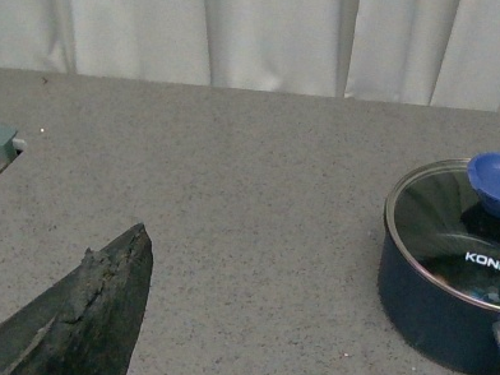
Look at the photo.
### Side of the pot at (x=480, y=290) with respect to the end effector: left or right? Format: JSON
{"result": "right"}

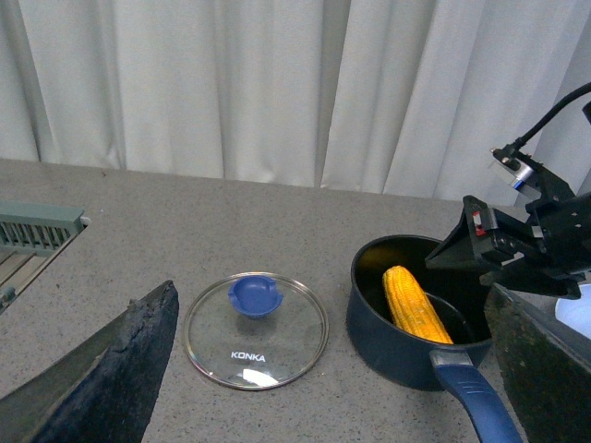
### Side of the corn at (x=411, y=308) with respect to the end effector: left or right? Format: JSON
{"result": "right"}

